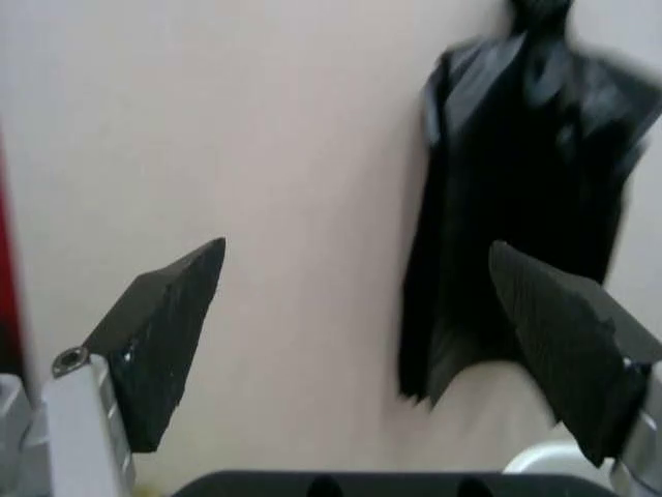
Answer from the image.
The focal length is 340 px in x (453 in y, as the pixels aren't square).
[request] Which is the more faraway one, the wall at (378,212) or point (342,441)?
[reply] point (342,441)
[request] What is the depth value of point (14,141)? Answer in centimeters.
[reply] 36 cm
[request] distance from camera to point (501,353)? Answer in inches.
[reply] 20 in
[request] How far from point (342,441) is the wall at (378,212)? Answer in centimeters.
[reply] 27 cm
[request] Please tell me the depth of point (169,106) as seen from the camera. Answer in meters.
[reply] 0.38 m
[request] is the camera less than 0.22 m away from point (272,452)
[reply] no
